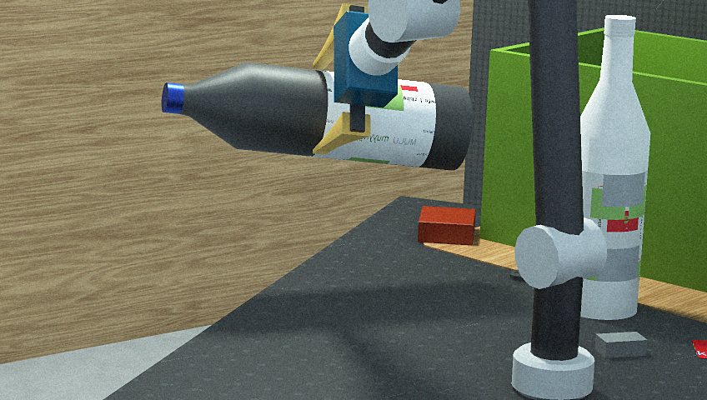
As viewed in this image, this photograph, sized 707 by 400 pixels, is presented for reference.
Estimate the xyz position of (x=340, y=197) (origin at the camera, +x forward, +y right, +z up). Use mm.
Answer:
(4955, -34, 5)

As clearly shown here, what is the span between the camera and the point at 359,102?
1.76 meters

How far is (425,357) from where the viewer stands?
5.762 feet

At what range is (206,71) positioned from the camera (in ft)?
15.14

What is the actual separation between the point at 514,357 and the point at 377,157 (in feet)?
1.06

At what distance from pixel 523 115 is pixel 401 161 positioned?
230mm

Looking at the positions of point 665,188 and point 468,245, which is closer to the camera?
point 665,188

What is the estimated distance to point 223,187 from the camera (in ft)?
15.49

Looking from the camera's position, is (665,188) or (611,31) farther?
(665,188)

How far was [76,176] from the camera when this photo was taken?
14.634ft

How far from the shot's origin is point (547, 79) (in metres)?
1.61

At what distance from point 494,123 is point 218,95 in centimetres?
39.9

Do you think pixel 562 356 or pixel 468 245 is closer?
pixel 562 356

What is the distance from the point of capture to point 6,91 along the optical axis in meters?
4.30

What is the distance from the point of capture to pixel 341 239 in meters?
2.14

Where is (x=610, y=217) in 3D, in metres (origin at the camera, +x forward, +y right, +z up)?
(1.862, 0.255, -0.018)

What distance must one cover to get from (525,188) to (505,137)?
6.2 centimetres
